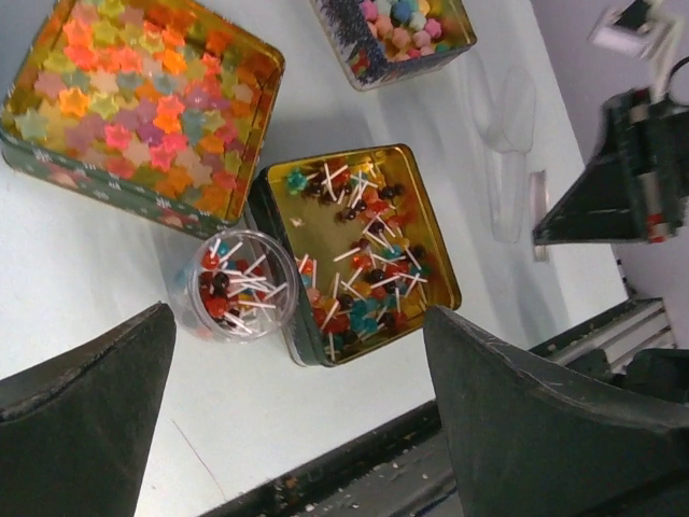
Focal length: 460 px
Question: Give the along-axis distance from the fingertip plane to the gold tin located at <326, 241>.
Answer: Estimated 21.5 cm.

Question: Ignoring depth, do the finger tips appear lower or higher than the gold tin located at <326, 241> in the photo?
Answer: The finger tips are lower in the photo.

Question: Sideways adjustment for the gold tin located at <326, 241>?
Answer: My estimate is 2.6 cm right.

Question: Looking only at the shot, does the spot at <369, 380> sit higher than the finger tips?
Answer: No.

